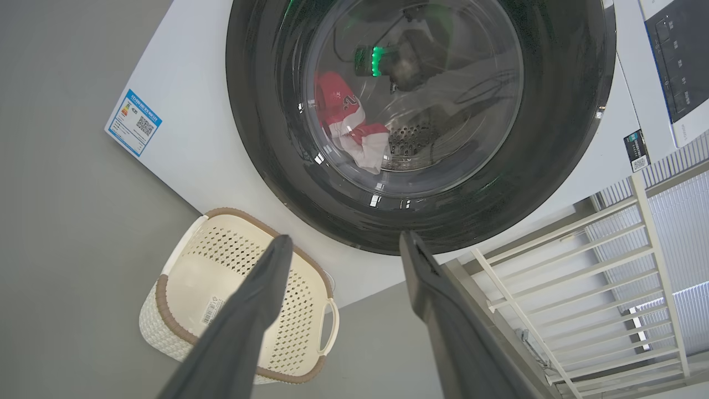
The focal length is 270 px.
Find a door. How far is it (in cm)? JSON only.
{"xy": [266, 139], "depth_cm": 36.9}
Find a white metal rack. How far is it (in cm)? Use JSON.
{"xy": [582, 277], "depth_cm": 129.6}
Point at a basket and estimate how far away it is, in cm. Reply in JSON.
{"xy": [221, 261], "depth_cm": 50.3}
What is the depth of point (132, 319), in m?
0.38
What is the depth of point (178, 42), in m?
0.35
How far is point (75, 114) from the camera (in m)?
0.45
